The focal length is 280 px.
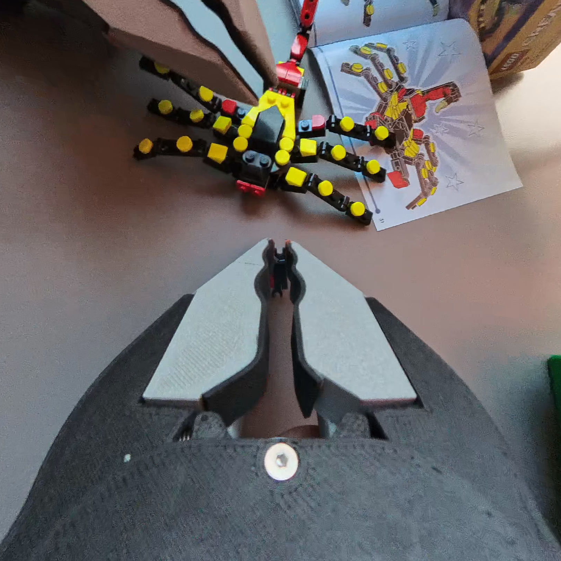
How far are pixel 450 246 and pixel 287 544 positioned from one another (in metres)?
0.175

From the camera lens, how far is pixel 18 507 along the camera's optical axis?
0.461 feet

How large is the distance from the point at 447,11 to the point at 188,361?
0.273 meters

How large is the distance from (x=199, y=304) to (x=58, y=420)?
0.398 feet

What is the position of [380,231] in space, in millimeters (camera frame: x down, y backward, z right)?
(-31, -170, 61)

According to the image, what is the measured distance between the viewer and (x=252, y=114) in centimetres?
15.3

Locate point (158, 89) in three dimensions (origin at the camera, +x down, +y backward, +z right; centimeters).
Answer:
(-12.3, -17.3, -7.8)

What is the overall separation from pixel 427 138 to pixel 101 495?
0.725 ft

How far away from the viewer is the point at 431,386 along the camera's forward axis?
2.70 inches

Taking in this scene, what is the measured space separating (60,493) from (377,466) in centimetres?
5.6

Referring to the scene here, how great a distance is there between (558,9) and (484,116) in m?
0.053

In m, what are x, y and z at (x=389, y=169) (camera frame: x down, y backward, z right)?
(-0.071, -0.174, 0.069)

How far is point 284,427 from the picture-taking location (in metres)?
0.152

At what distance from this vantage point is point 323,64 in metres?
0.173

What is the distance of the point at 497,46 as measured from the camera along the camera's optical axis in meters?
0.163

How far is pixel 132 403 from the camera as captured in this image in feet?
0.210

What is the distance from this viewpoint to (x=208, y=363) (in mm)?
73

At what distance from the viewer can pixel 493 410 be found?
0.159 m
